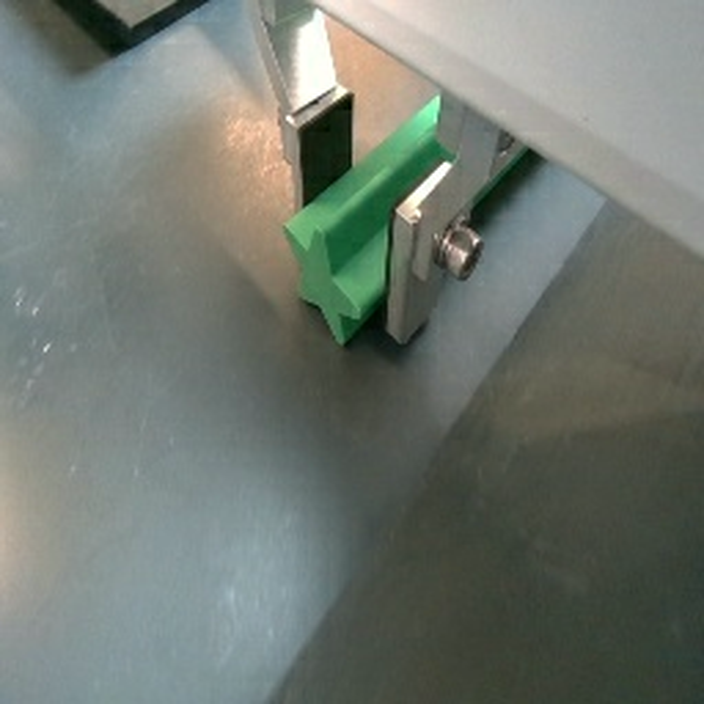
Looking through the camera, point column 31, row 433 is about 0.129m away.
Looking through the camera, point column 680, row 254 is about 0.117m away.
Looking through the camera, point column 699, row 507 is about 0.070m away.
